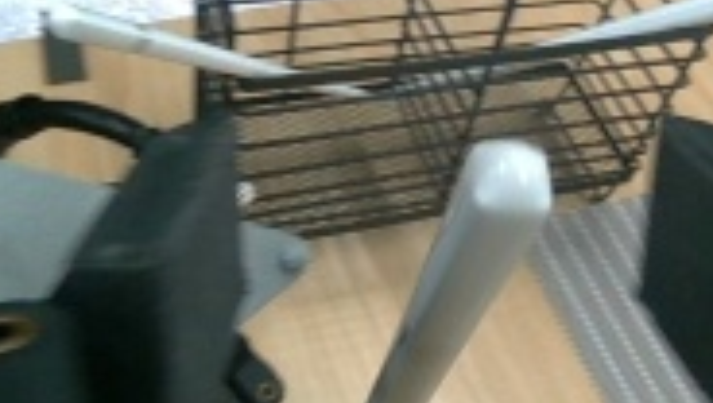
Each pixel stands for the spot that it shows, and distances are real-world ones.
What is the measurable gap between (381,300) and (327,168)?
77 mm

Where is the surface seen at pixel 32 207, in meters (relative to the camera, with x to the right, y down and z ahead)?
(-0.064, 0.001, 0.167)

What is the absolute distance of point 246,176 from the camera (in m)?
0.415

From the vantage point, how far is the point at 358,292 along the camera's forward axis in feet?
1.270

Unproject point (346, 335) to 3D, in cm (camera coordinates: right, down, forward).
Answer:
(-0.4, 5.7, 37.3)

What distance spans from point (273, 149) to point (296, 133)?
16mm

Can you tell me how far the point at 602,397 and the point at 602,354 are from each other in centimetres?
2.0

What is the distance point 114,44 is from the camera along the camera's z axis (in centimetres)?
20.8

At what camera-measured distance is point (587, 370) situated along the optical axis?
1.235 feet

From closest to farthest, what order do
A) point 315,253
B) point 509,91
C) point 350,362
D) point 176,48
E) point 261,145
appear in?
1. point 176,48
2. point 350,362
3. point 315,253
4. point 261,145
5. point 509,91

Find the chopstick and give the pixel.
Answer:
(432, 323)

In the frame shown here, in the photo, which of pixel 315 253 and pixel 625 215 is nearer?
pixel 315 253

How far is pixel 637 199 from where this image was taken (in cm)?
43.9

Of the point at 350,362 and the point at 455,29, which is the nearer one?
the point at 350,362

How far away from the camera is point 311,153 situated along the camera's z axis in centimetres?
42.9

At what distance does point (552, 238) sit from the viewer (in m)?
0.417

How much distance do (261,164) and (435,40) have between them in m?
0.139

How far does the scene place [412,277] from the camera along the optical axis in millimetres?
395
